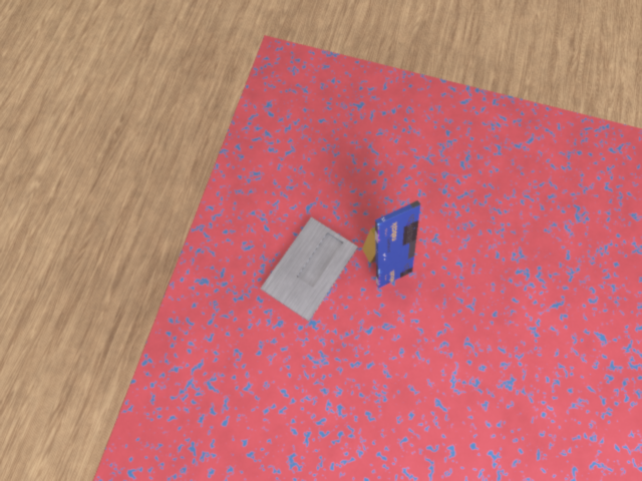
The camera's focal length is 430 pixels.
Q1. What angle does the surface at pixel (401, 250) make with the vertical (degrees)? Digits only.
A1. 19

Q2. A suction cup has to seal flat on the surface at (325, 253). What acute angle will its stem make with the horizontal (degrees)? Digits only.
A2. 90

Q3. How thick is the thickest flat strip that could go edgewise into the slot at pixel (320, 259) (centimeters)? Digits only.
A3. 3

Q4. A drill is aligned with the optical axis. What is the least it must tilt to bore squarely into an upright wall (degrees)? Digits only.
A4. 74

